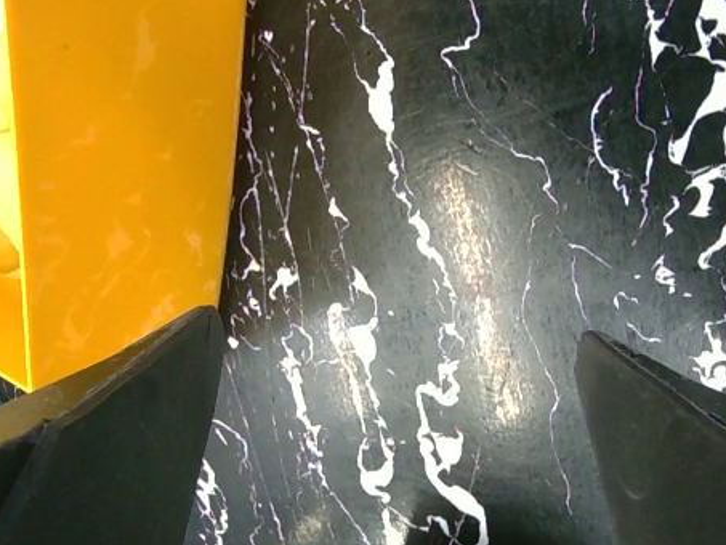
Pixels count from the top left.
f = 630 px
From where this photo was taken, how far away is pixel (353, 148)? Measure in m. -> 0.262 meters
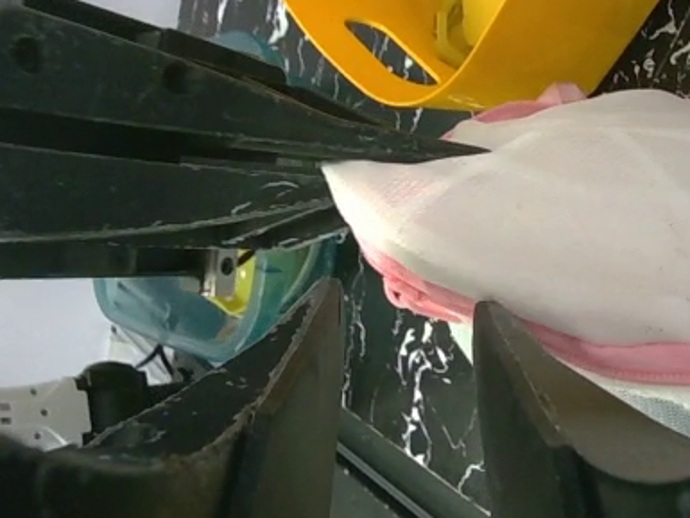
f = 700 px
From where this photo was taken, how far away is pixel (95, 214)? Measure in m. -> 0.165 meters
